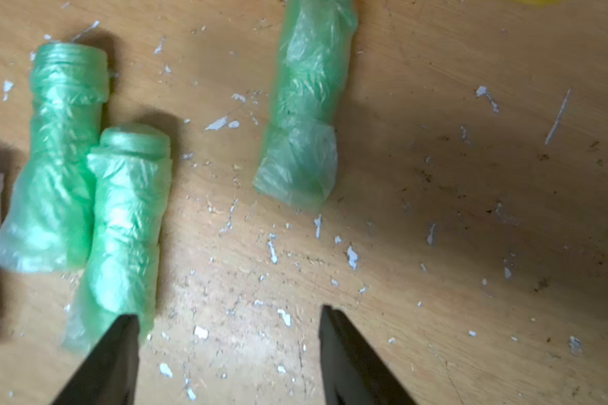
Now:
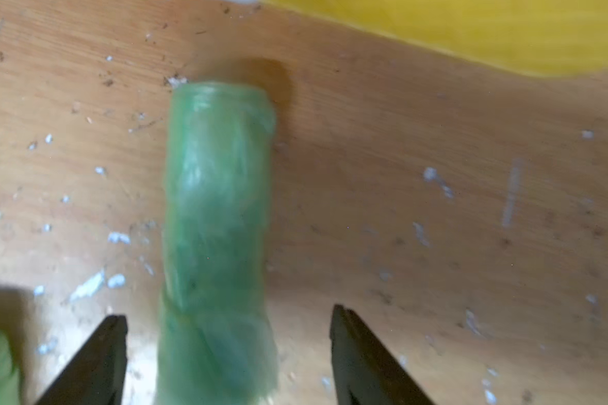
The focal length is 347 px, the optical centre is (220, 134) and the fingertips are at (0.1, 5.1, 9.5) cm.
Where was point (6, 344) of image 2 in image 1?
[169, 140]
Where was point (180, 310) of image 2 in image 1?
[279, 129]
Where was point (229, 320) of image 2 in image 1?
[309, 136]
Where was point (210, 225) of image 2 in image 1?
[304, 76]
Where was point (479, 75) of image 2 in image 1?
[542, 18]
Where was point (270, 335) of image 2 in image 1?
[338, 155]
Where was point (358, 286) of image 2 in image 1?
[405, 163]
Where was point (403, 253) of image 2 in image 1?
[446, 146]
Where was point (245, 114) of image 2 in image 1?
[336, 10]
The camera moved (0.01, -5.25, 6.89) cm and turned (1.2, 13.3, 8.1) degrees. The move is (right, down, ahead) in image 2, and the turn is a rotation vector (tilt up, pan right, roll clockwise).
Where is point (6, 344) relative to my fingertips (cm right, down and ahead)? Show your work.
Same point in image 1: (169, 140)
Lens distortion: small
With the camera's turn undone = (169, 140) rotated by (-1.2, -13.3, -8.1) degrees = (84, 161)
Parallax in y = 161 - 344 = -183 px
Pixels from centre = 161 - 134 = 27 px
Depth = (focal length * move down - pixels from centre * move ahead) / parallax = (347 * (-5.25) - 27 * 6.89) / (-183) = (-1821.75 - 186.03) / (-183) = -2007.78 / (-183) = 11.0 cm
Right of the camera ~ -6.8 cm
Down from the camera ~ 6.2 cm
From the fingertips = (right, down, depth) - fingertips = (-6.8, 6.2, 11.0) - (0.1, 5.1, 9.5) = (-6.9, 1.1, 1.5) cm
Between the fingers? no
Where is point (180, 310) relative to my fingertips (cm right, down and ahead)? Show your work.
Same point in image 1: (279, 129)
Lens distortion: small
With the camera's turn undone = (279, 129) rotated by (-1.2, -13.3, -8.1) degrees = (197, 134)
Parallax in y = 134 - 310 = -176 px
Pixels from centre = 134 - 134 = 0 px
Depth = (focal length * move down - pixels from centre * move ahead) / parallax = (347 * (-5.25) - 0 * 6.89) / (-176) = (-1821.75 - 0) / (-176) = -1821.75 / (-176) = 10.4 cm
Right of the camera ~ -1.2 cm
Down from the camera ~ 4.9 cm
From the fingertips = (right, down, depth) - fingertips = (-1.2, 4.9, 10.4) - (0.1, 5.1, 9.5) = (-1.3, -0.2, 0.9) cm
Between the fingers? maybe
